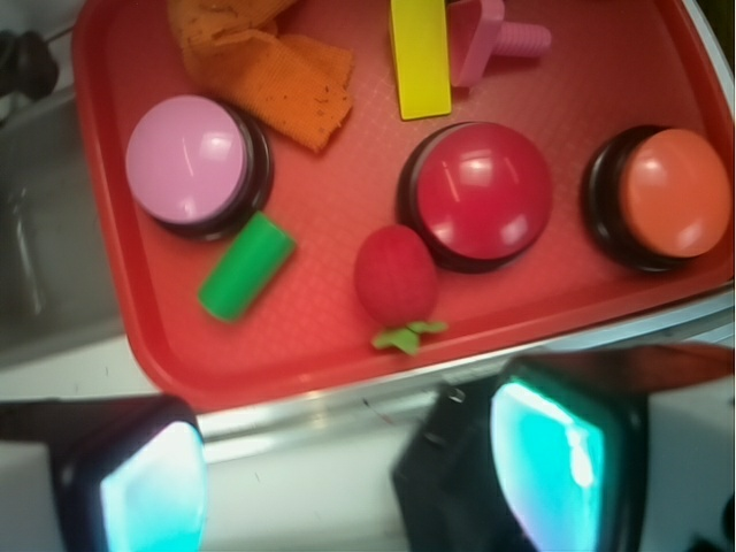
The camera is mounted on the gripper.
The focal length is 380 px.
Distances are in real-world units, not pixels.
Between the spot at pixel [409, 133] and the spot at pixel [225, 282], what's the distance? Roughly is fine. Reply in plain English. Looks like 151 mm.
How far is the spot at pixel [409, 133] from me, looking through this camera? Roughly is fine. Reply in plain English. Close to 247 mm.
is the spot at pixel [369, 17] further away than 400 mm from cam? No.
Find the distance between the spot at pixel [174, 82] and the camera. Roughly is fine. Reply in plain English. Looks like 256 mm.
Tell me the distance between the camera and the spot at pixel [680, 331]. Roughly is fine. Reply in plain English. Around 232 mm.
